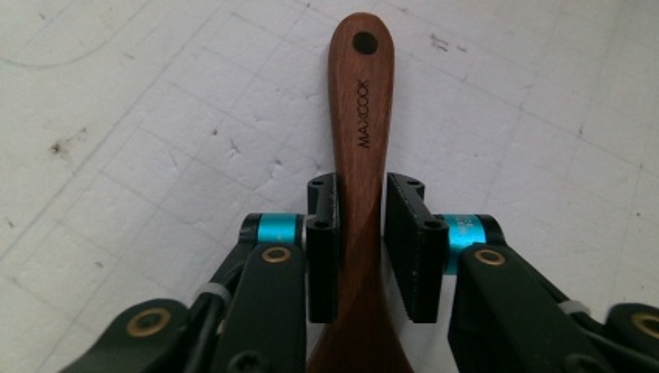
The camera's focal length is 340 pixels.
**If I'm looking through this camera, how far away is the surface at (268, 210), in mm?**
about 112mm

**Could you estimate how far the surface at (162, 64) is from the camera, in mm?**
about 127mm

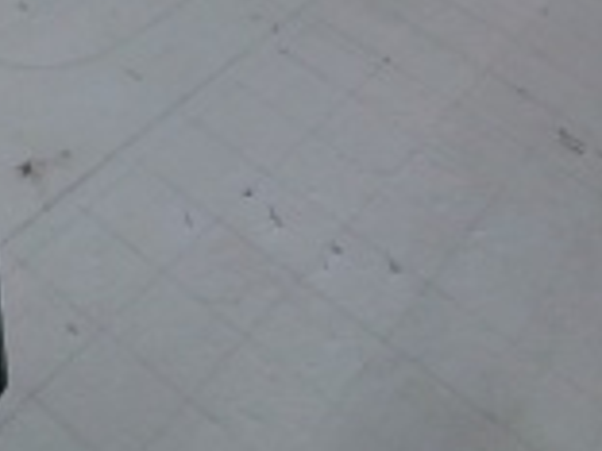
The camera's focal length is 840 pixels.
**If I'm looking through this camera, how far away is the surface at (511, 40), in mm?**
about 260mm

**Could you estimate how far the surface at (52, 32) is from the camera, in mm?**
about 222mm

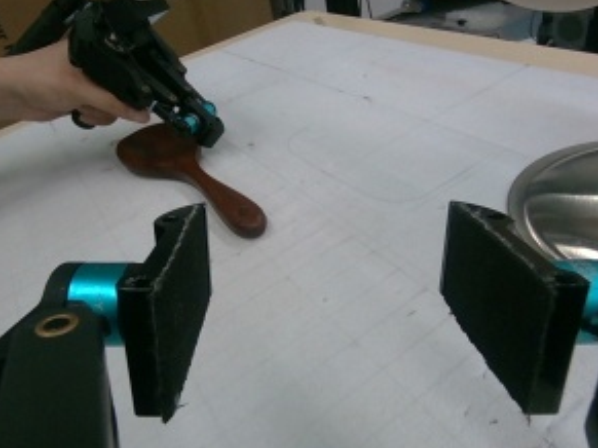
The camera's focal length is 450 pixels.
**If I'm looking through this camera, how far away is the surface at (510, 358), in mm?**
about 81mm

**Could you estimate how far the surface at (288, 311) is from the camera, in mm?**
about 234mm

